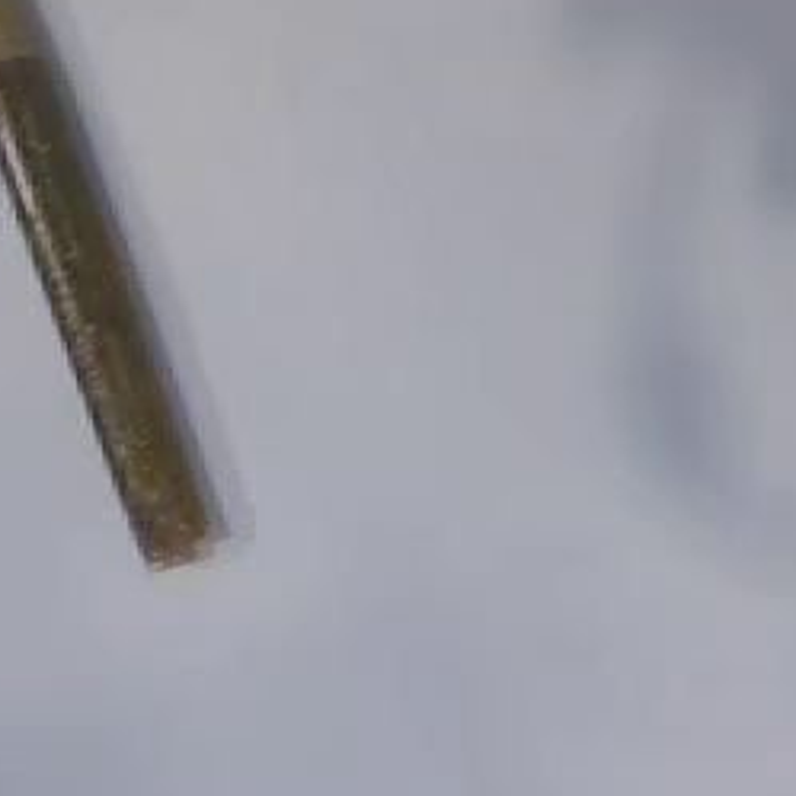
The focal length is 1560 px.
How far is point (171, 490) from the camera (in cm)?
30.0
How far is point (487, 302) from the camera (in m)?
0.288
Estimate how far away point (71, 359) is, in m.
0.298
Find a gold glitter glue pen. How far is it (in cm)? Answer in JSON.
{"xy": [20, 94], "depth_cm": 28.9}
